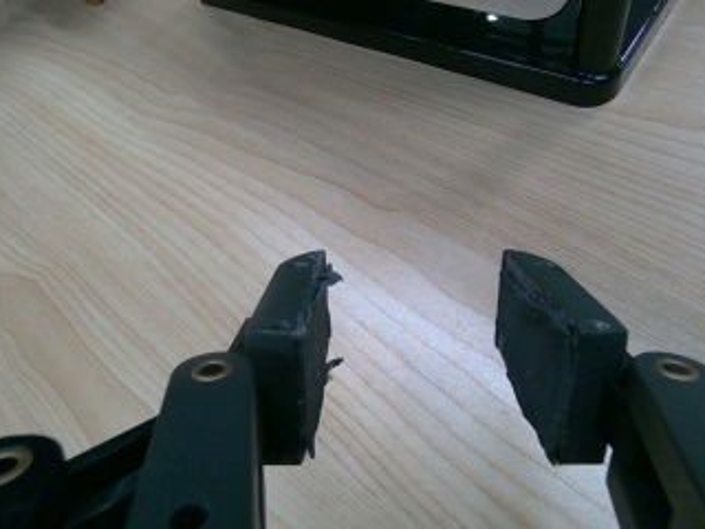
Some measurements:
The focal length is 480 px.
What's farther from the viewpoint: the black shoe rack near [527, 51] or the point at [516, 234]? -> The black shoe rack near [527, 51].
What's the distance to the point at [159, 100] from the camera position in centimeters? -> 27.3 centimetres.
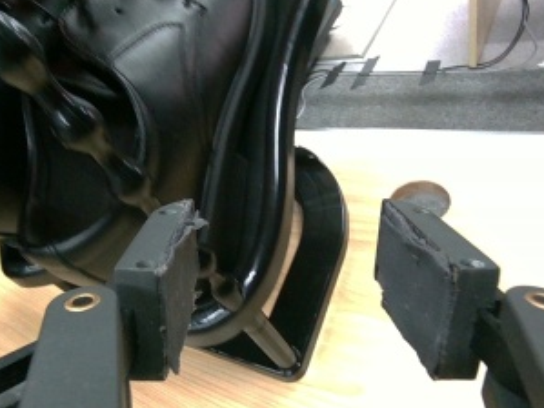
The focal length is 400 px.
What's farther from the viewpoint: the black shoe near [146, 66] or the point at [370, 224]? -> The point at [370, 224].
What's the distance to the point at [339, 336] from the camera position in centimeters? -> 29.2 centimetres.
